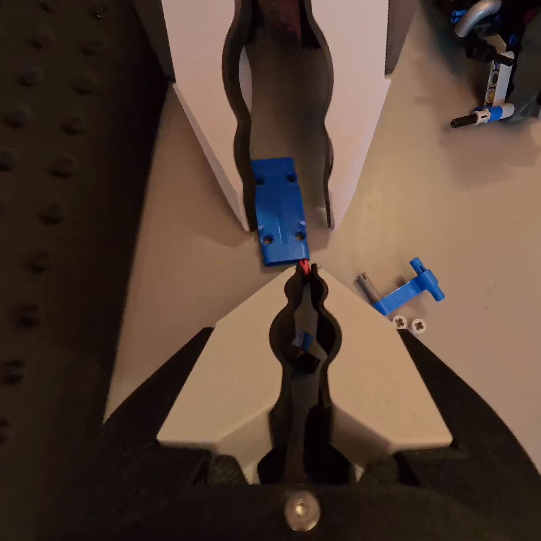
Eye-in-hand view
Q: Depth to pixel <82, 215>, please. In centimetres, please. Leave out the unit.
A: 14.5
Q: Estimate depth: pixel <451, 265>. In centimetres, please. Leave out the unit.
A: 15.3
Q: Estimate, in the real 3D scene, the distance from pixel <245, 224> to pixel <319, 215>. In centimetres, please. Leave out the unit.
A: 4.0
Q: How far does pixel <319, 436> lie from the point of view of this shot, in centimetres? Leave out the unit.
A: 13.0
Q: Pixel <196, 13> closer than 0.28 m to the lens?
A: yes
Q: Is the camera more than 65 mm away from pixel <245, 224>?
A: yes
